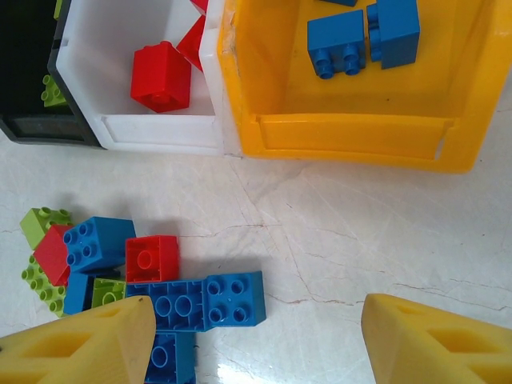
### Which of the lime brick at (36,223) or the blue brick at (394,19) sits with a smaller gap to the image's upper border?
The blue brick.

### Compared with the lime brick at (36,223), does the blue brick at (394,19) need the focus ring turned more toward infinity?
No.

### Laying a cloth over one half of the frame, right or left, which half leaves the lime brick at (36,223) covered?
Left.

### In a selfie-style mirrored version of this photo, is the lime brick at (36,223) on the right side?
Yes.

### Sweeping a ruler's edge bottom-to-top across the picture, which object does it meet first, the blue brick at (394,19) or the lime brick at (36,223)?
The lime brick.

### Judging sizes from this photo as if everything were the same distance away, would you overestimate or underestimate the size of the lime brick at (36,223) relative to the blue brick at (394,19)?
Underestimate.

